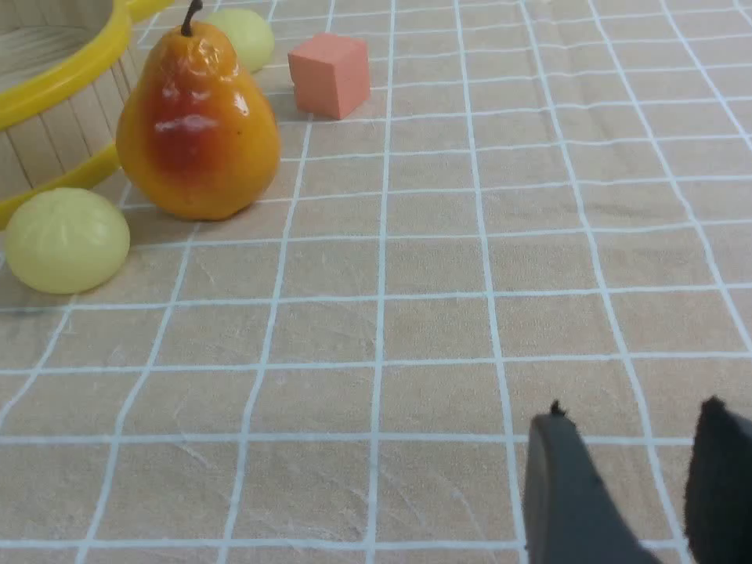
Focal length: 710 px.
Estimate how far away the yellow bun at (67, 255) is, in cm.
32.8
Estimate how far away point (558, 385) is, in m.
0.269
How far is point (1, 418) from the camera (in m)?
0.283
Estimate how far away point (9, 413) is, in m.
0.284
